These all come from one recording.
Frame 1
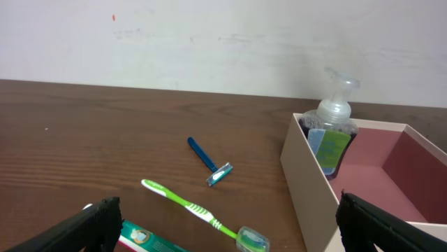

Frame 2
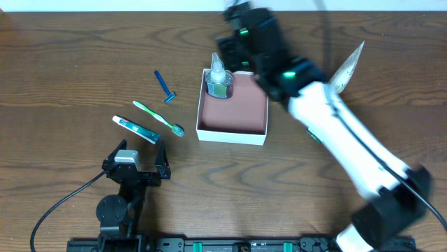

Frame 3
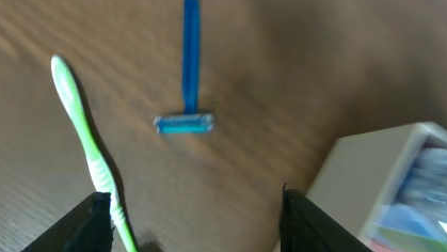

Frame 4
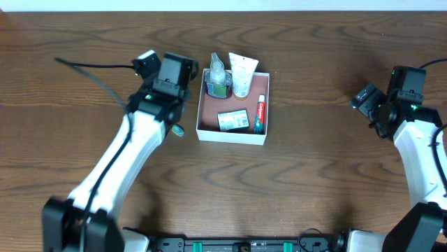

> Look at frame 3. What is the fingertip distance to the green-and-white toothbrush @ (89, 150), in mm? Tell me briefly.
161 mm from the fingertips.
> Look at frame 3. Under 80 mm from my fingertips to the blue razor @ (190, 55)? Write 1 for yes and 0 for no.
0
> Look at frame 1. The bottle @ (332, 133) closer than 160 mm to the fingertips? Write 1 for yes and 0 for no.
0
